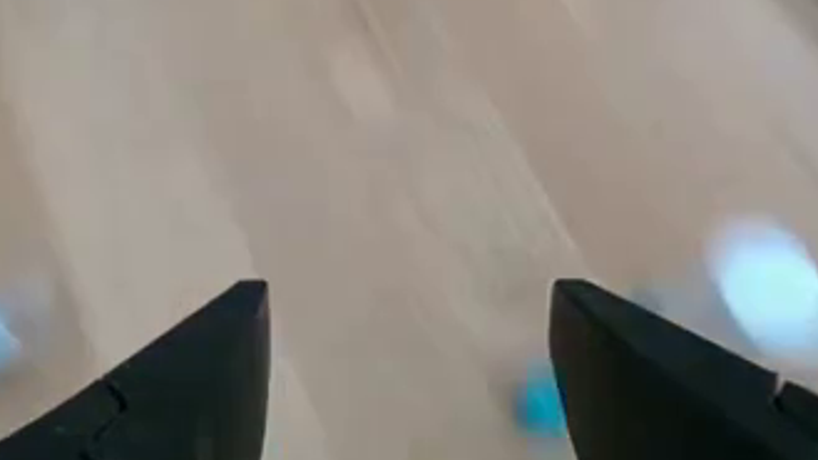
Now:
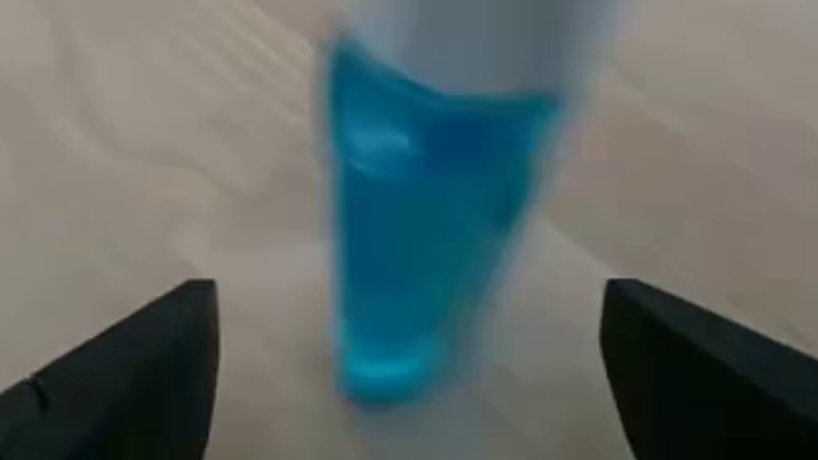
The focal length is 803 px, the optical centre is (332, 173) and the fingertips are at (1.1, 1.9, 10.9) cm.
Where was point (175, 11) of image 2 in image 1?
[480, 147]
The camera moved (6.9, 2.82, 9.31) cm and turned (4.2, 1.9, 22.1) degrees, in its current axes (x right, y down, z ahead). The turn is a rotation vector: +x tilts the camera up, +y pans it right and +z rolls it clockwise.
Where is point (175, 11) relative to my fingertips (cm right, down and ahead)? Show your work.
Match in image 1: (480, 147)
Lens distortion: small
With the camera's turn undone = (480, 147) rotated by (-4.2, -1.9, -22.1) degrees = (444, 156)
Shift in x = 444 - 175 = 269 px
Pixels from centre = 444 - 332 = 112 px
Depth = (focal length · move right - pixels from centre · move ahead) / shift = (803 · 6.9 - 112 · 9.31) / 269 = (5540.7 - 1042.72) / 269 = 4497.98 / 269 = 16.7 cm
Right of the camera = (x - centre x) · depth / focal length = (175 - 332) · 16.7 / 803 = -3.3 cm
Down from the camera = (y - centre y) · depth / focal length = (11 - 173) · 16.7 / 803 = -3.4 cm
Offset = (right, down, depth) - fingertips = (-3.3, -3.4, 16.7) - (1.1, 1.9, 10.9) = (-4.4, -5.3, 5.8) cm
If I closed now, would that point be between the fingertips? no
